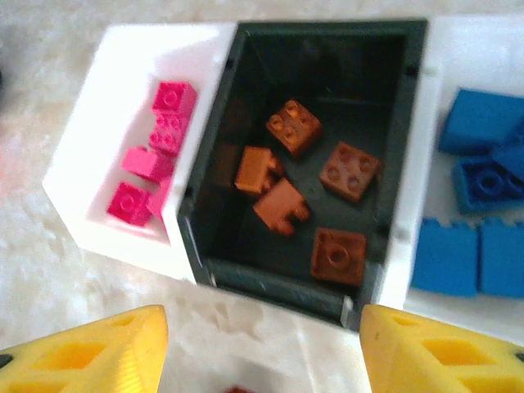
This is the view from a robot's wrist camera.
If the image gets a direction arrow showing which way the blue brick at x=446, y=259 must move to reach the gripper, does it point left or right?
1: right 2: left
2
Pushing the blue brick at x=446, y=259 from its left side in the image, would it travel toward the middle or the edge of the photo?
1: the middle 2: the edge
2
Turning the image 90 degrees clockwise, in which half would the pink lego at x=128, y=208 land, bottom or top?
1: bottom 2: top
2
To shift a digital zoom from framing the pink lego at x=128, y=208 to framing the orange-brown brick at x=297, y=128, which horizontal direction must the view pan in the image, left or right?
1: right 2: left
1
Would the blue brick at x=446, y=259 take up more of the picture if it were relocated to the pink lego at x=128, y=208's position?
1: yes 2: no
2
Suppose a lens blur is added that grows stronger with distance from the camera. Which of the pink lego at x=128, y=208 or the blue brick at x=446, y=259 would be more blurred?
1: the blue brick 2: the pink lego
2
